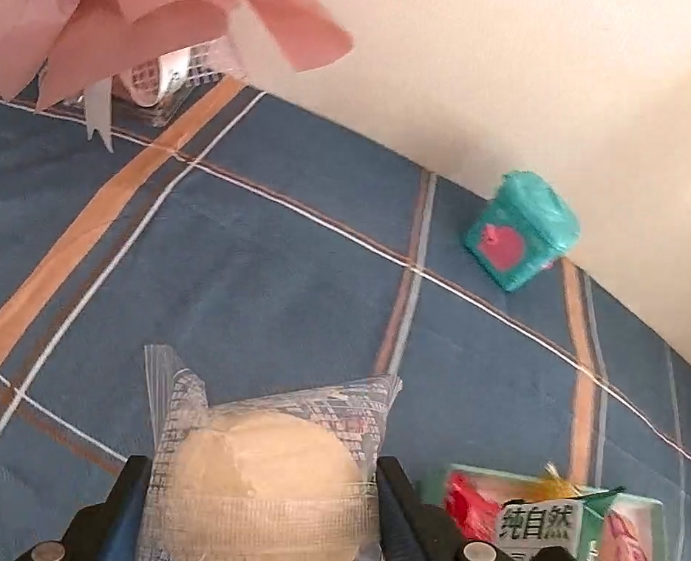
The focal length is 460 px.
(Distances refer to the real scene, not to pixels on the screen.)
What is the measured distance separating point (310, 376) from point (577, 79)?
38.2 centimetres

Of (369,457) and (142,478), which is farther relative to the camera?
(369,457)

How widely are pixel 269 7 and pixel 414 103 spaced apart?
0.739 feet

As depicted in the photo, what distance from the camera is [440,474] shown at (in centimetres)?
25.0

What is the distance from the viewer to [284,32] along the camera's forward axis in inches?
10.18

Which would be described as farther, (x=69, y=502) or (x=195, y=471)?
(x=69, y=502)

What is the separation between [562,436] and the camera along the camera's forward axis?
338 mm

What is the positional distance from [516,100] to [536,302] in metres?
0.20

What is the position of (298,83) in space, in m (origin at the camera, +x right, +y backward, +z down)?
(-0.040, -0.445, -0.208)

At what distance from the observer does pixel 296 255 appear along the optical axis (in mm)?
326

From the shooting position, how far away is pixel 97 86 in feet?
0.85

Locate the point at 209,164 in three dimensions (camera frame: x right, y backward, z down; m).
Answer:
(-0.106, -0.351, -0.097)

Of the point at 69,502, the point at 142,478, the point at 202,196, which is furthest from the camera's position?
the point at 202,196

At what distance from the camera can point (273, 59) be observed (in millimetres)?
430

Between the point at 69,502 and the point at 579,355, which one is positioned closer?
the point at 69,502

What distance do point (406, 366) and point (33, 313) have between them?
245 millimetres

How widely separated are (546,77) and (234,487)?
44.9 centimetres

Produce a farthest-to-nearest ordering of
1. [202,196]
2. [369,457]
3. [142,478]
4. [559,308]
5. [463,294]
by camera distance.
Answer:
[559,308]
[463,294]
[202,196]
[369,457]
[142,478]

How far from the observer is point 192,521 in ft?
0.30

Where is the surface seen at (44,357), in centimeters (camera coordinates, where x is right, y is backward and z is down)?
(-16.6, -21.1, 3.9)

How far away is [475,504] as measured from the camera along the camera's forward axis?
0.729 ft

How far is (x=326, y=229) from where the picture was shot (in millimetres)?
353

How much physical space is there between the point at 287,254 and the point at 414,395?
0.434ft
